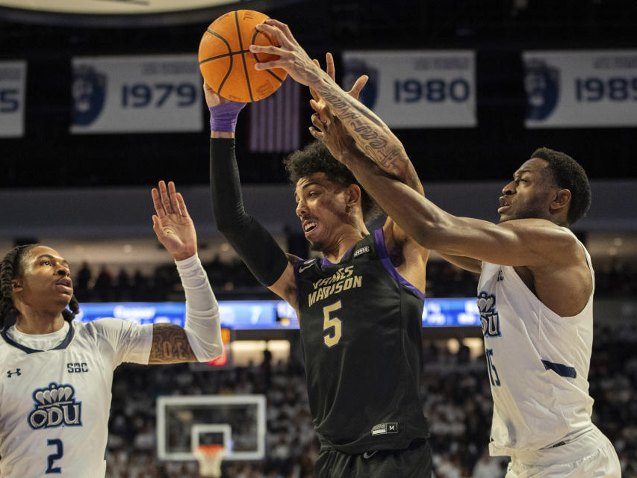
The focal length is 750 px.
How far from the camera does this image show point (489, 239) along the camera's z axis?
3084mm

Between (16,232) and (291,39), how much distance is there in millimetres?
16741

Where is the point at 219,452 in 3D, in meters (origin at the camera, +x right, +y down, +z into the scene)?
(-1.44, 3.09, 10.88)

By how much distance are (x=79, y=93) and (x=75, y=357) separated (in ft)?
33.4

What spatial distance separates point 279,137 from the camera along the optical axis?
13.9 m

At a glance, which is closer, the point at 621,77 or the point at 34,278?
the point at 34,278

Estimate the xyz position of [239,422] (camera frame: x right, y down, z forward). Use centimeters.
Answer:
(-131, 303, 1243)

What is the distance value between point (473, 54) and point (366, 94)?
1901 millimetres

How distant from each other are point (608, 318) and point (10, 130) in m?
15.2

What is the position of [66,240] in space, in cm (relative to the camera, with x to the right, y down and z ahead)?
(-694, 5, 2057)

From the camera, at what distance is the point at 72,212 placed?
18557mm

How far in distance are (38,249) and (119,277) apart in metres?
16.6

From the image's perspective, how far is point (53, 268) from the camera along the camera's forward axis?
3993mm

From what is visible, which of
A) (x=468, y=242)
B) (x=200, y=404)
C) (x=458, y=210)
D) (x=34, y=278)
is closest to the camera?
(x=468, y=242)

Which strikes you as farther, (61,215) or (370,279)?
(61,215)

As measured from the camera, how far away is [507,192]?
3641mm

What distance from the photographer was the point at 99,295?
18353 mm

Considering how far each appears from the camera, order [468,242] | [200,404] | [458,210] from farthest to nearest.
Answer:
[458,210] > [200,404] > [468,242]

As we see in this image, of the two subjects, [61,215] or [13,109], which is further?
[61,215]

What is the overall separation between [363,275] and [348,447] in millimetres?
754

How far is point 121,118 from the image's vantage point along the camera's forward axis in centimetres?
1314

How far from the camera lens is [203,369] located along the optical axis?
17.5 metres

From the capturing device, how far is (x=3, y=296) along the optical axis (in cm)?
405
